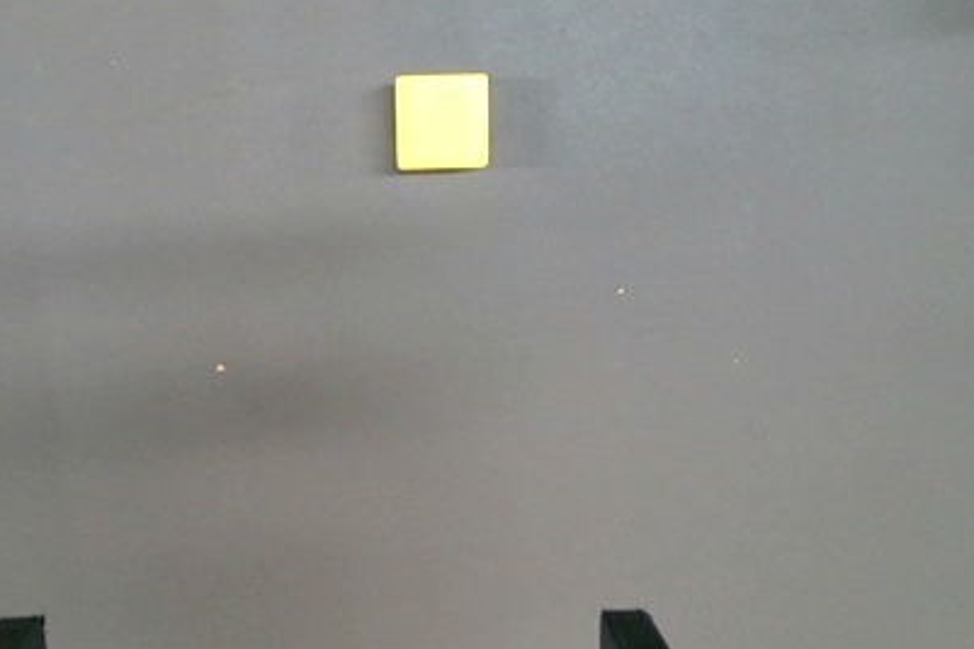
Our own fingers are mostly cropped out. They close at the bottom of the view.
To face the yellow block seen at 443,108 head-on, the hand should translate four centimetres right and twelve centimetres up.
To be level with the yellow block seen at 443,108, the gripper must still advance thirty-five centimetres.
